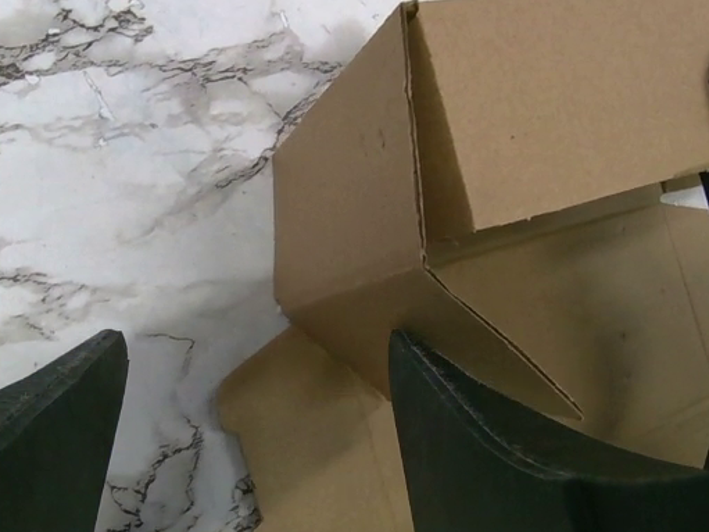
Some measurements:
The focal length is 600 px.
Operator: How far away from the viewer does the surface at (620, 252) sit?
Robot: 272 millimetres, roughly.
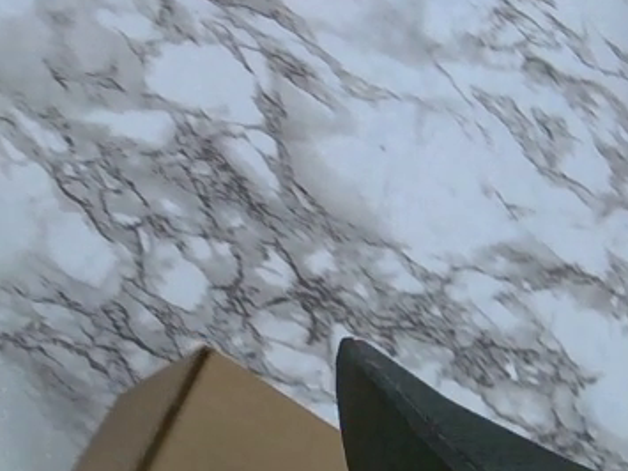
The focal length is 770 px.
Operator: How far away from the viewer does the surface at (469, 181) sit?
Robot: 413 millimetres, roughly.
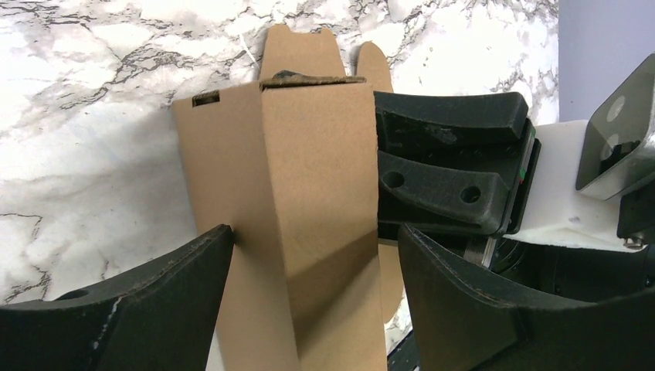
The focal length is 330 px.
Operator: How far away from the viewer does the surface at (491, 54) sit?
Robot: 407 millimetres, roughly.
